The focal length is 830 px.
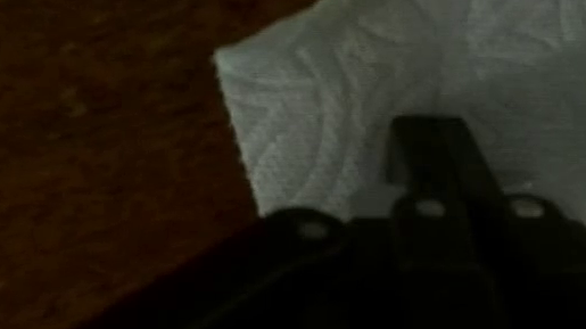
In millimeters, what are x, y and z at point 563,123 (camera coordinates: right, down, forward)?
(56, -9, 176)

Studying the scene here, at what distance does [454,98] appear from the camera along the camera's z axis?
0.557 ft

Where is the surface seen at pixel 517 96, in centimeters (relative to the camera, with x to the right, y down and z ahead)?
(4.6, -1.4, 17.2)

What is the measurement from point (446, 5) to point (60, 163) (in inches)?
3.25

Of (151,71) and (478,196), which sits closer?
(478,196)

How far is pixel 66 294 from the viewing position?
0.174 m

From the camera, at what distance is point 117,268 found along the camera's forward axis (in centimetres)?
17.3

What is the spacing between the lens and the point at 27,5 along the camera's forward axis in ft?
0.510

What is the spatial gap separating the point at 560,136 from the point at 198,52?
7.8 centimetres

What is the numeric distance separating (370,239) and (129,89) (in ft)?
0.199

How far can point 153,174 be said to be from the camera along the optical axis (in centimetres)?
16.8

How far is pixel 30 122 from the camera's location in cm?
16.2

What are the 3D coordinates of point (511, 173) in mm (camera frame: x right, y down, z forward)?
(46, 2, 178)

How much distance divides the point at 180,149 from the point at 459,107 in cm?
5.7

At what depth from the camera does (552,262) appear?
0.113 metres

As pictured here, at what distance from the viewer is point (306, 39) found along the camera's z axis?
0.528 feet

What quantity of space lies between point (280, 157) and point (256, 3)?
0.031 metres

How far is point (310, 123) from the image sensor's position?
0.546 ft

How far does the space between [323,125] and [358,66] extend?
14 mm
